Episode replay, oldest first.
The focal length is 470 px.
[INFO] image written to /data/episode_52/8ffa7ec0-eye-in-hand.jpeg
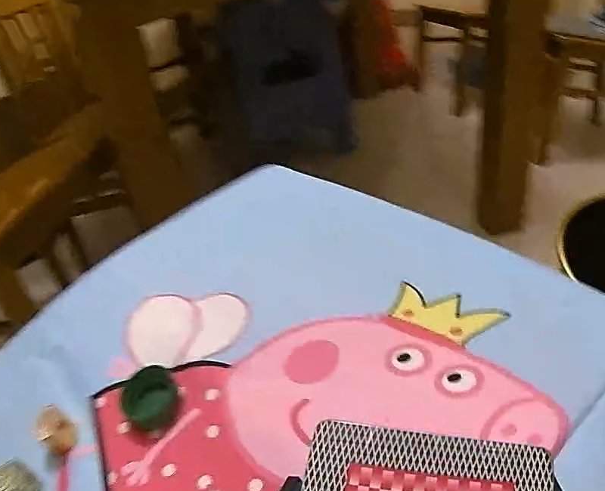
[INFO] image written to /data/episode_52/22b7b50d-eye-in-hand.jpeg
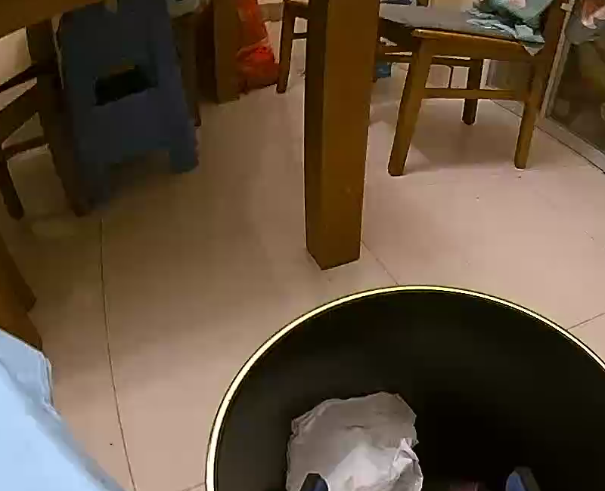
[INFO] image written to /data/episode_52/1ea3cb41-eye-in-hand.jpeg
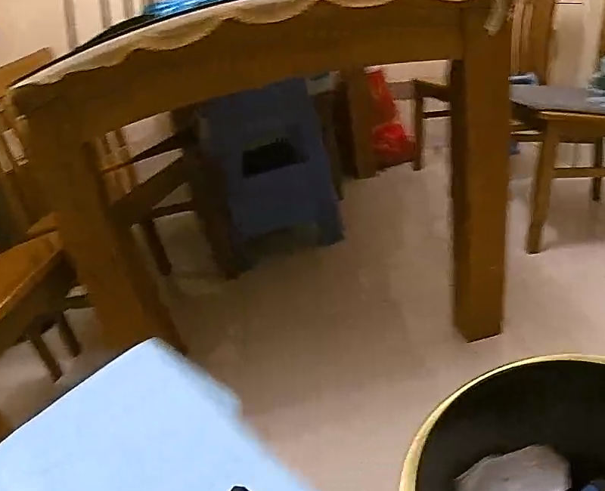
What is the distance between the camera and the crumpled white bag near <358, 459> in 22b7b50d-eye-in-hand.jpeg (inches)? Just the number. 11.8
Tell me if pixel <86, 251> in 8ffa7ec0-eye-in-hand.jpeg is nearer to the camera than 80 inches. yes
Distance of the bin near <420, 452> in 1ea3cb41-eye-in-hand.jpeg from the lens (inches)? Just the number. 10.2
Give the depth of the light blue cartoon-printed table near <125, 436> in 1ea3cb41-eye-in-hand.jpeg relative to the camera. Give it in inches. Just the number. 11.7
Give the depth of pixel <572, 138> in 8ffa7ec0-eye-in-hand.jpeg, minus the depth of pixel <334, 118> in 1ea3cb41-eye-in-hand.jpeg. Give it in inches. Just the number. -20.8
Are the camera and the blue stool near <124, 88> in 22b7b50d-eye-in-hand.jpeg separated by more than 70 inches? no
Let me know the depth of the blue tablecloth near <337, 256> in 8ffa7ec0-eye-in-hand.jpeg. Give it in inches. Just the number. 11.5
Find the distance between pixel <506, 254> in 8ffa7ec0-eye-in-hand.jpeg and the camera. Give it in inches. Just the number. 10.5
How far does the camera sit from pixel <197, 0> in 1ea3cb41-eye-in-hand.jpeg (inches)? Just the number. 44.0
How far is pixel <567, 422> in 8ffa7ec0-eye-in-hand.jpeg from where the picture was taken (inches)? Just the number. 6.3
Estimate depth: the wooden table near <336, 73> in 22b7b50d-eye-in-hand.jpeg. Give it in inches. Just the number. 28.8
